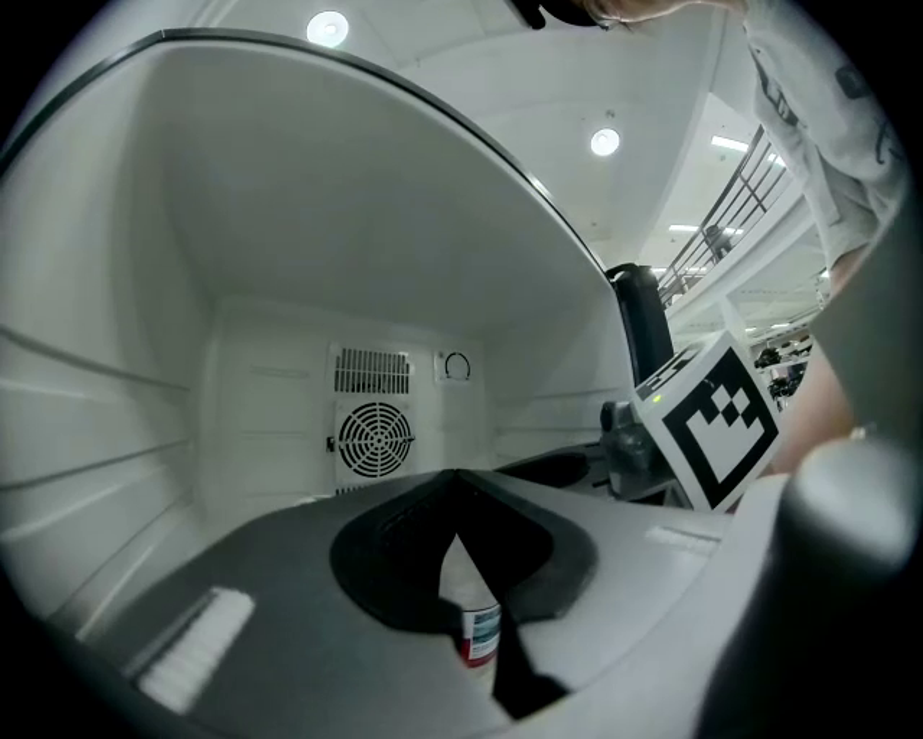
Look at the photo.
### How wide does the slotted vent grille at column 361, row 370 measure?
2 in

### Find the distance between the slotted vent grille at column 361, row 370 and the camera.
I'd estimate 9 in.

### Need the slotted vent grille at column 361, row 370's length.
It's about 3 in long.

